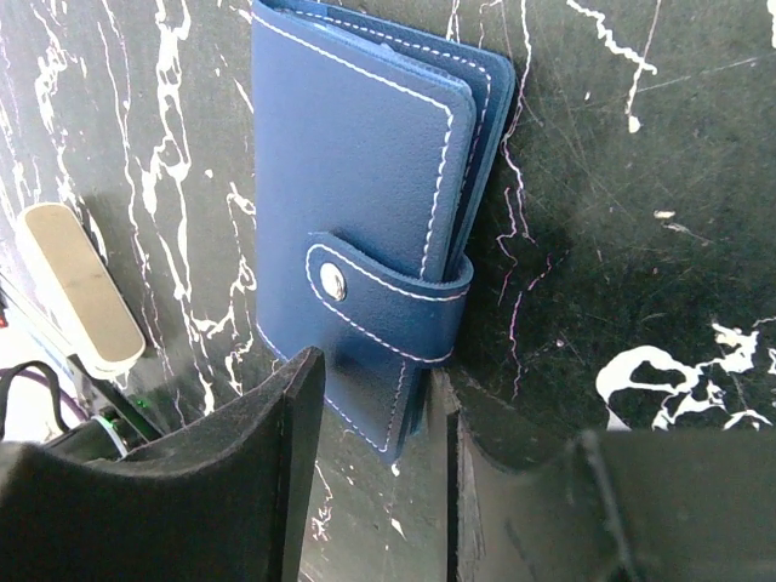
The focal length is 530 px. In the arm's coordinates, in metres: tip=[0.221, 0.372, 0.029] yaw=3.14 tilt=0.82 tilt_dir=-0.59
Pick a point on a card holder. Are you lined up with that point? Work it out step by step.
Card holder: pixel (383, 100)
Spot straight below the gripper: (373, 358)
Offset right in the image ≈ 0.015 m
Offset up in the image ≈ 0.071 m
Image right, in the arm's axes = (cos(yaw), sin(yaw)) = (cos(3.14), sin(3.14)) = (-1.000, 0.002)
Image up, in the arm's axes = (-sin(yaw), cos(yaw)) = (-0.002, -1.000)
Move = offset right × image right + offset up × image up = 0.015 × (-1.000, 0.002) + 0.071 × (-0.002, -1.000) = (-0.015, -0.071) m
New position = tip + move = (0.221, 0.372) + (-0.015, -0.071) = (0.206, 0.301) m
Distance to move = √((-0.015)² + (-0.071)²) = 0.073 m
Lined up (within 0.02 m)? 0.073 ≥ 0.02, so no
